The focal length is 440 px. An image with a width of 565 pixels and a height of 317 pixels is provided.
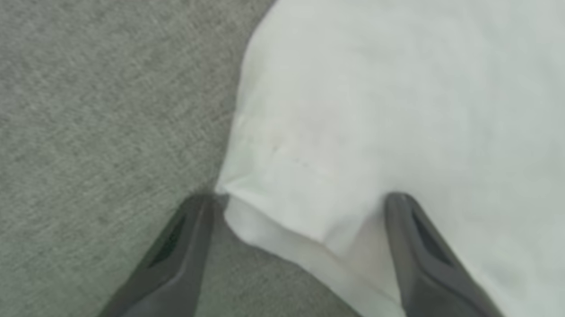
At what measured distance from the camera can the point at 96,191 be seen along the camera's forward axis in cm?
9.5

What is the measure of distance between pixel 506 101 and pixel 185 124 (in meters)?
0.067

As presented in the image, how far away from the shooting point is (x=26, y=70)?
94 millimetres

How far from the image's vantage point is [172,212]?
0.096 metres

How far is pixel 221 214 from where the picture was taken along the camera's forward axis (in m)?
0.096

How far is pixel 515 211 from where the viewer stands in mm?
97

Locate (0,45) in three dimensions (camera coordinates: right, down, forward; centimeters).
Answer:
(-6.1, -2.5, 9.4)

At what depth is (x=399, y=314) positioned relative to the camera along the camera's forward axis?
0.320ft

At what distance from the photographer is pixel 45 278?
97 millimetres

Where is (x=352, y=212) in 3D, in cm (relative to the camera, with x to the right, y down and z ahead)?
(1.5, 1.2, 9.3)

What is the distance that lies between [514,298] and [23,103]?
0.118 meters

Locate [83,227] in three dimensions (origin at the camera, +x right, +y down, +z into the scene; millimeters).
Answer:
(-44, 15, 96)

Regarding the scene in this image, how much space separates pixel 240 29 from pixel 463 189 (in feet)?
0.193

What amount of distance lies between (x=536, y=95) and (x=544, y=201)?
0.079ft

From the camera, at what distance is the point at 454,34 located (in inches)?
3.56

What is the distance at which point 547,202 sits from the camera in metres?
0.096

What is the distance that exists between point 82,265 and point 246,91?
5.4cm

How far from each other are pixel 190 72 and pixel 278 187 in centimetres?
3.1
